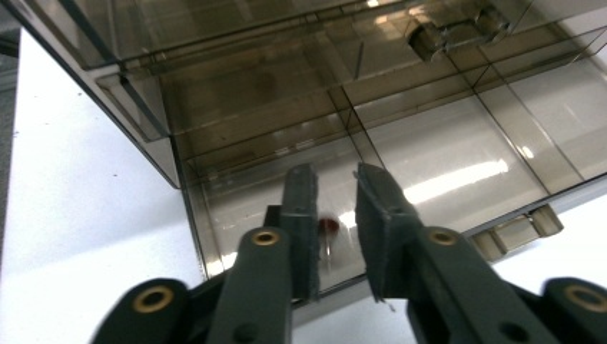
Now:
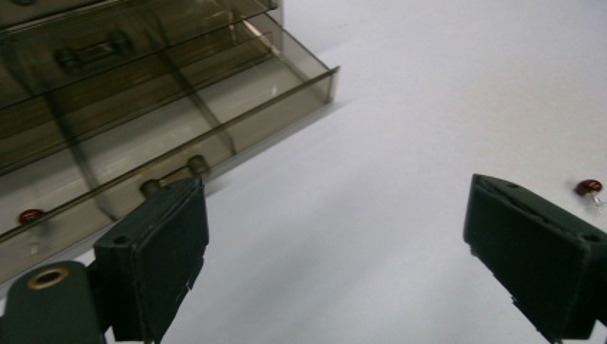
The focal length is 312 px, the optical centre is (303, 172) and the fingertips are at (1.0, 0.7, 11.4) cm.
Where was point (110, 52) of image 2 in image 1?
[475, 33]
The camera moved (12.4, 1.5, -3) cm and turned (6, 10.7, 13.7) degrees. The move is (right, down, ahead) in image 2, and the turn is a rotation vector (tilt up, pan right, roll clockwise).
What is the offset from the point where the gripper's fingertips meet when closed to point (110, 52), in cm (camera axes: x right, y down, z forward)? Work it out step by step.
Same point in image 1: (475, 33)
Lens distortion: small
Without the rotation = (475, 33) rotated by (-6, -10.7, -13.7) degrees = (371, 52)
Shift in x = 371 - 110 = 261 px
Pixels from centre = 371 - 303 = 68 px
Depth = (focal length · move right - pixels from centre · move ahead) / shift = (312 · 12.4 - 68 · (-3)) / 261 = (3868.8 - (-204)) / 261 = 4072.8 / 261 = 15.6 cm
Right of the camera ≈ -9.8 cm
Down from the camera ≈ -6.1 cm
From the fingertips = (right, down, depth) - fingertips = (-9.8, -6.1, 15.6) - (1.0, 0.7, 11.4) = (-10.8, -6.8, 4.2) cm
Would closing now pinch that exact spot? no
